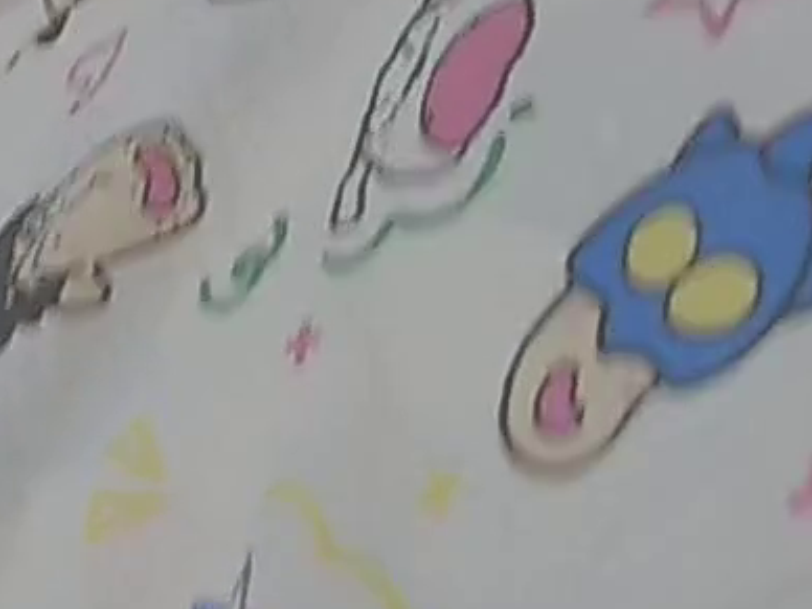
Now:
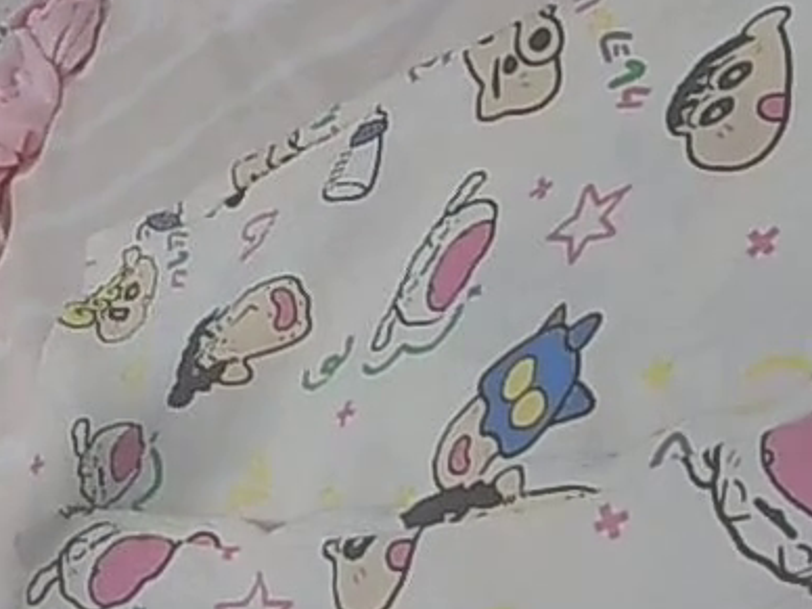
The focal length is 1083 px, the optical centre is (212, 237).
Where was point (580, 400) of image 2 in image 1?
out of view
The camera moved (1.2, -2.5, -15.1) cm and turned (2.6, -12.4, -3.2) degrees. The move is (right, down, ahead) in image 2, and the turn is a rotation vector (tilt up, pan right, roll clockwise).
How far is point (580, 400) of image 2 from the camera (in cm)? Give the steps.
Match in image 1: out of view, so can't triangulate
Estimated depth ≈ 25.6 cm
